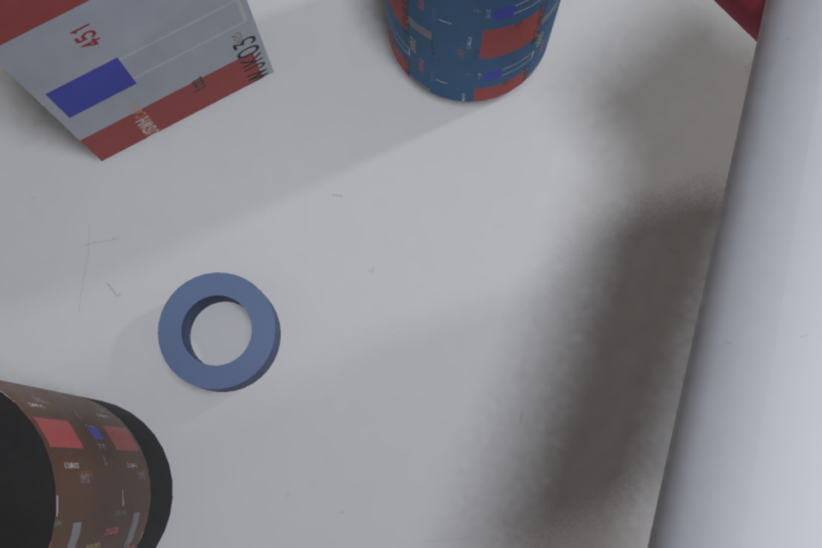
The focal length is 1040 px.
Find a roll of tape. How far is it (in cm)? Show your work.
Position in the image: (185, 316)
Edges: (176, 290), (262, 376)
Apparent span = √((262 − 176)² + (376 − 290)²) = 122 px
Actual span ≈ 5.6 cm
Distance = focal length × actual span ÷ apparent span = 1040 × 5.6 ÷ 122 = 47.7 cm
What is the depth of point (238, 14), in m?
0.44
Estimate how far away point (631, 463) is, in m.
0.48
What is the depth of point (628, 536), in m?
0.47
